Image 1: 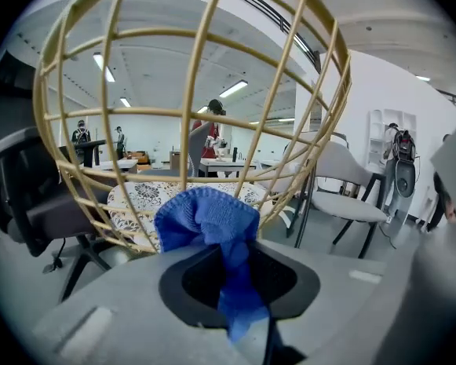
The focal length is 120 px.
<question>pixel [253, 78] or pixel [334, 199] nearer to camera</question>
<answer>Pixel [334, 199].</answer>
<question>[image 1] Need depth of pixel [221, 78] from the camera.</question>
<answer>Roughly 257 cm.</answer>
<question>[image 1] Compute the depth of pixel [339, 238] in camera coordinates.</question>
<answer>Roughly 71 cm.</answer>
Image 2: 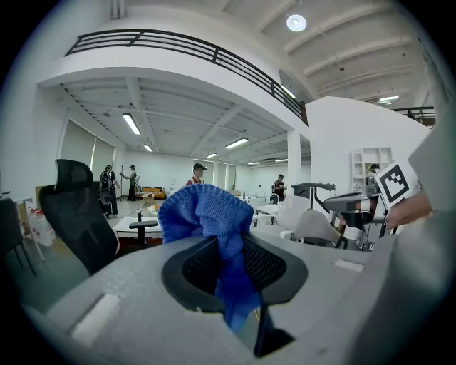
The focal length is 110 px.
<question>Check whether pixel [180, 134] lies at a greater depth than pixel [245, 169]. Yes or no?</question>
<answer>No.</answer>
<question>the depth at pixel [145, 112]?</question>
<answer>Roughly 197 cm.</answer>
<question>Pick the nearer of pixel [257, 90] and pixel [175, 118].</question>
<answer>Pixel [257, 90].</answer>
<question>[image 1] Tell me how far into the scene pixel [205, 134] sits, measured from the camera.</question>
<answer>Roughly 61 cm.</answer>
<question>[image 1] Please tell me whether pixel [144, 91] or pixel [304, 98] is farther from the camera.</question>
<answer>Pixel [144, 91].</answer>
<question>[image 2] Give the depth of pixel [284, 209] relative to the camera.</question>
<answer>Roughly 133 cm.</answer>
